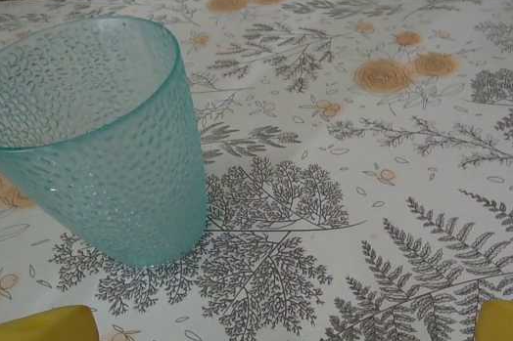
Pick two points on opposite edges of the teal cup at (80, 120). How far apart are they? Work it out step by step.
Real size ≈ 9.5 cm
Opposite edges: (65, 22), (100, 249)
Apparent size = √((100 − 65)² + (249 − 22)²) = 230 px
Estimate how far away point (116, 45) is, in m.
0.162
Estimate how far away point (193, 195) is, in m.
0.166
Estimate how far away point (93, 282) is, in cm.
18.6
